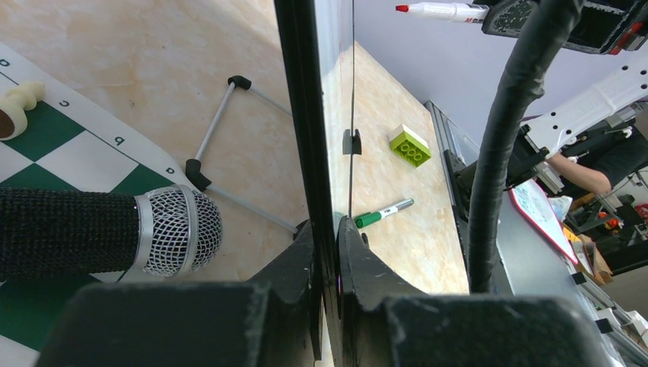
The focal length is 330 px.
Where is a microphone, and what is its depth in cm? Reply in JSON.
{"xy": [72, 233], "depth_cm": 14.1}
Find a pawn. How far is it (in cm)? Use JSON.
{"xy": [21, 97], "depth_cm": 18.1}
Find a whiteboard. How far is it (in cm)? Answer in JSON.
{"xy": [532, 204], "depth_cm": 95.6}
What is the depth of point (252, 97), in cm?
35.1
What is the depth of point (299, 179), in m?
0.329
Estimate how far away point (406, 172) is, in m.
0.523
